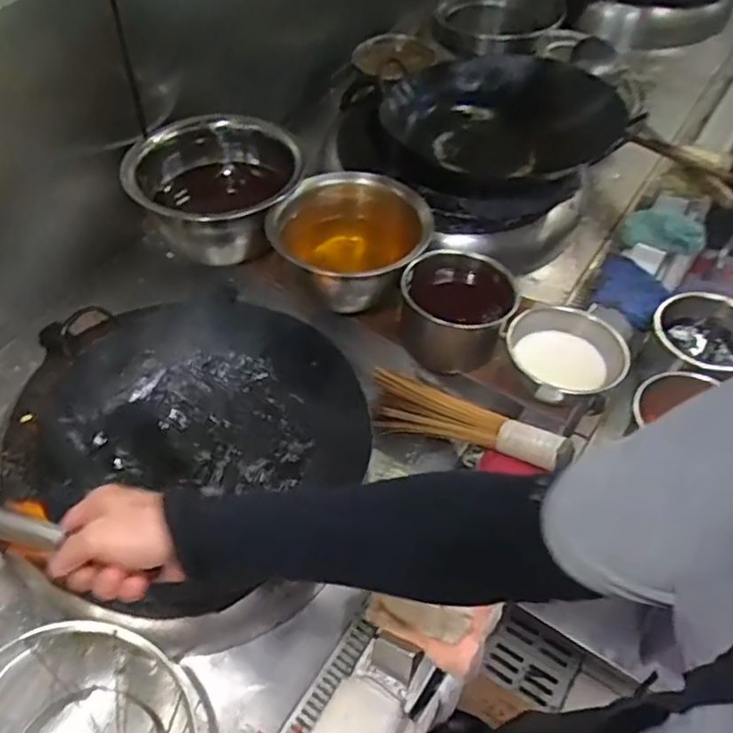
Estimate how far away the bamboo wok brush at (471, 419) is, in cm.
91.2
